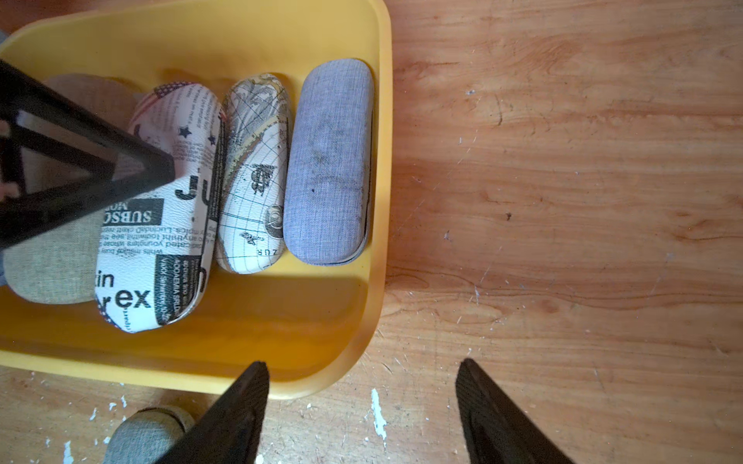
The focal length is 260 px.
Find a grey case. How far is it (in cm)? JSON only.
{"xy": [326, 202], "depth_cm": 18.0}
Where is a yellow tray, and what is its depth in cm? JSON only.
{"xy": [295, 316], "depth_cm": 20.4}
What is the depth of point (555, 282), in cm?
17.9
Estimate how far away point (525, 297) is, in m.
0.180
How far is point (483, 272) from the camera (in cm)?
18.8
